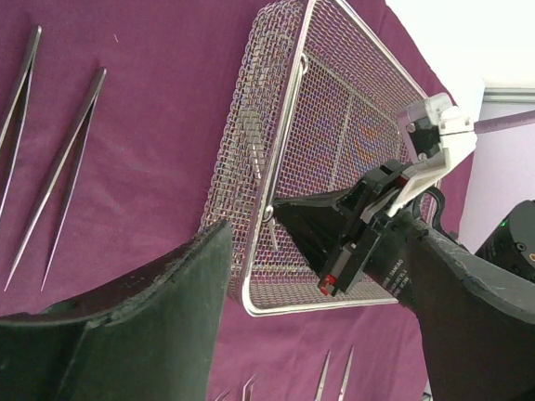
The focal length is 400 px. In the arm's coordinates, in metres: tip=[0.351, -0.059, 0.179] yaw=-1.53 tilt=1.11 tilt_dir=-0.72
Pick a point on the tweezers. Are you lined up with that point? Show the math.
Tweezers: pixel (15, 113)
Going straight down, the gripper lands at: (100, 180)
Error right in the image ~ -0.040 m
Error up in the image ~ 0.042 m
Image right, in the arm's axes = (cos(yaw), sin(yaw)) = (cos(-1.53), sin(-1.53)) = (0.041, -0.999)
Image up, in the arm's axes = (-sin(yaw), cos(yaw)) = (0.999, 0.041)
Move = error right * image right + error up * image up = -0.040 * (0.041, -0.999) + 0.042 * (0.999, 0.041) = (0.040, 0.042) m
Goal = tip + move = (0.351, -0.059) + (0.040, 0.042) = (0.391, -0.017) m
Length of the move = sqrt(0.040**2 + 0.042**2) = 0.058 m
Lined up (within 0.02 m)? 0.058 >= 0.02, so no
